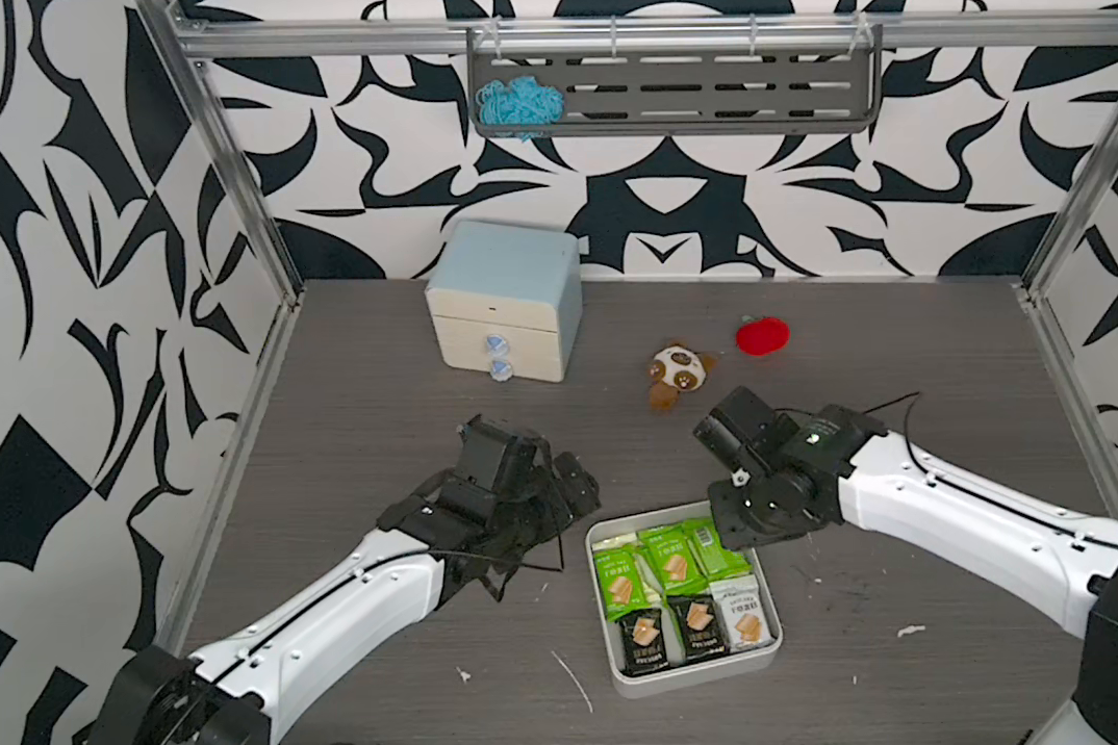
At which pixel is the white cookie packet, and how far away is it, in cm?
(738, 602), 87.2 cm
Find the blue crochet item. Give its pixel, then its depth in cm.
(528, 107), 92.0 cm
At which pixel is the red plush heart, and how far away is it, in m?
(760, 337), 1.141 m
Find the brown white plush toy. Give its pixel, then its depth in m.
(676, 367), 1.081 m
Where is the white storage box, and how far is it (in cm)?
(625, 683), 80.5 cm
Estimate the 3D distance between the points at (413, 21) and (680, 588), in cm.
73.6
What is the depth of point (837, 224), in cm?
119.1
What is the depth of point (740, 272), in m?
1.252
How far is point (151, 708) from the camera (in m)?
0.445
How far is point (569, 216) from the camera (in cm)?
118.4
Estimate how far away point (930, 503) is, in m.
0.542
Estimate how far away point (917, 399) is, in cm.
109.1
